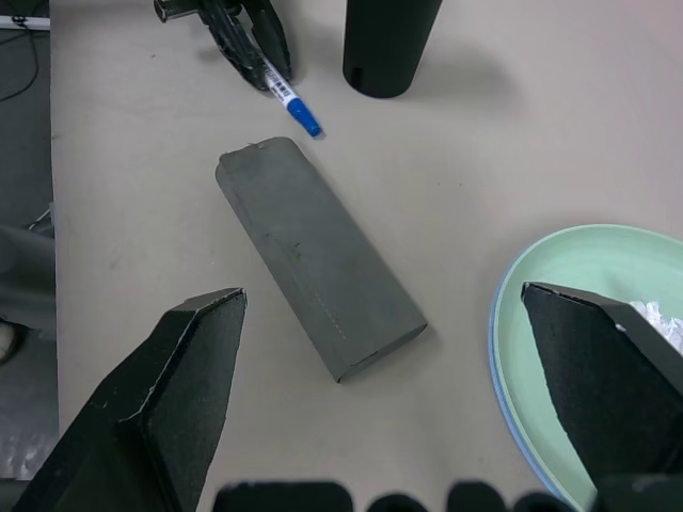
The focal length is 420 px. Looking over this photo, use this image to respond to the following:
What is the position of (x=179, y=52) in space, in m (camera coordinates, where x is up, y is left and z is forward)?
(0.167, 0.129, 0.343)

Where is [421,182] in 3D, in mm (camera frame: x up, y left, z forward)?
(52, -62, 306)

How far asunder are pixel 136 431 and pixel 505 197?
29.9 centimetres

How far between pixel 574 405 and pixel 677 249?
0.865ft

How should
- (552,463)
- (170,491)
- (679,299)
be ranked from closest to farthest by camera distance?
1. (170,491)
2. (552,463)
3. (679,299)

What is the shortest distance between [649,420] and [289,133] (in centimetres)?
28.6

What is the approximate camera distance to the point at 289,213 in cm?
25.5

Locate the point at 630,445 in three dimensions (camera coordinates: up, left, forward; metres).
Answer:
(-0.031, -0.048, 0.068)

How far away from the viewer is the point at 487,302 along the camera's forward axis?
0.26 m

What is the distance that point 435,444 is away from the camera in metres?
0.22

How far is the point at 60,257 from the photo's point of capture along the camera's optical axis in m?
0.24

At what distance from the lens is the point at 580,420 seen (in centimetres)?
8.0

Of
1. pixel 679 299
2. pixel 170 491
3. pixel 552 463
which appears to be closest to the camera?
pixel 170 491

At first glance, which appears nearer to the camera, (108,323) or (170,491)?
(170,491)

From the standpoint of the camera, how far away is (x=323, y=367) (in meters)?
0.23

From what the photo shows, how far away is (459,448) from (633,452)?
0.17 meters

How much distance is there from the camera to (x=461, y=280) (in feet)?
0.88

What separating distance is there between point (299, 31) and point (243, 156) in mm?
167

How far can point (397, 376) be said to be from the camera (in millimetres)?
232

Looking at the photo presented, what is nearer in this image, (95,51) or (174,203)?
(174,203)

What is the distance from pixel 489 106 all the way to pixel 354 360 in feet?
0.84

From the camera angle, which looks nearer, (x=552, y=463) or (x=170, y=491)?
(x=170, y=491)

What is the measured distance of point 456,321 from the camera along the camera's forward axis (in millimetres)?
251
